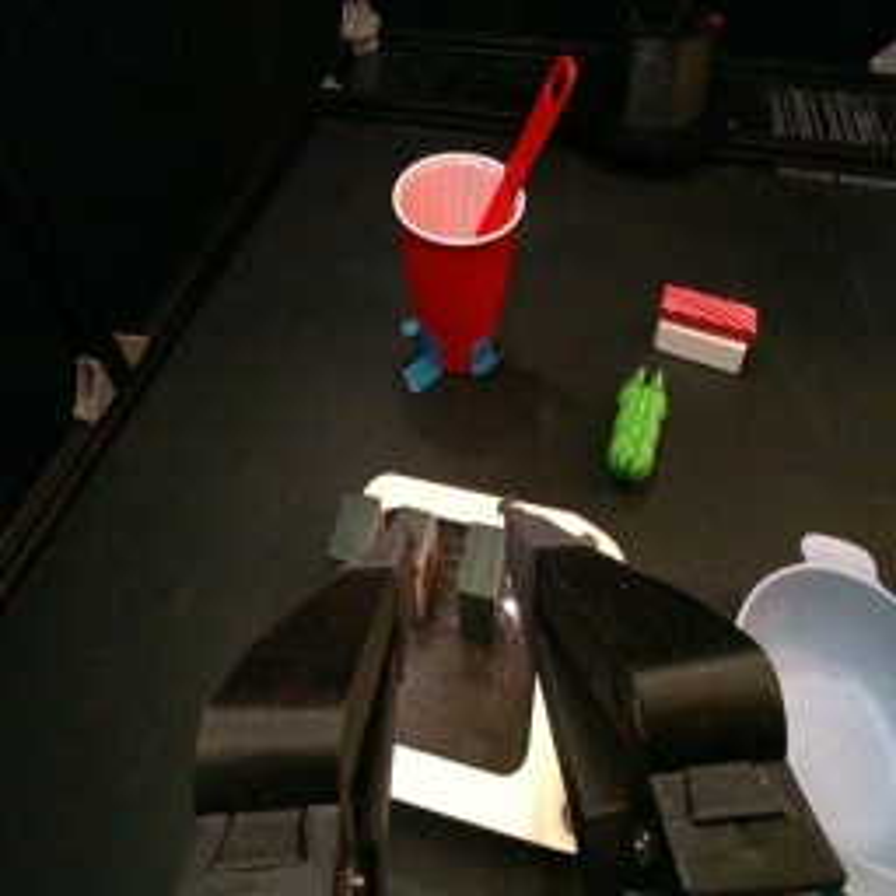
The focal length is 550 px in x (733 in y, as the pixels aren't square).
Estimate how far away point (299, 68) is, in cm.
70.5
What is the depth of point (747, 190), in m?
0.595
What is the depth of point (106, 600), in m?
0.388
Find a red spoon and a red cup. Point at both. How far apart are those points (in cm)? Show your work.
Red spoon: at (505, 190), depth ≈ 42.3 cm
Red cup: at (460, 278), depth ≈ 41.6 cm
Offset across the image ≈ 6.3 cm
Depth offset = 42.3 - 41.6 = 0.7 cm
Straight-line distance = √(offset across the image² + depth offset²) = √(6.3² + 0.7²) = 6.3 cm
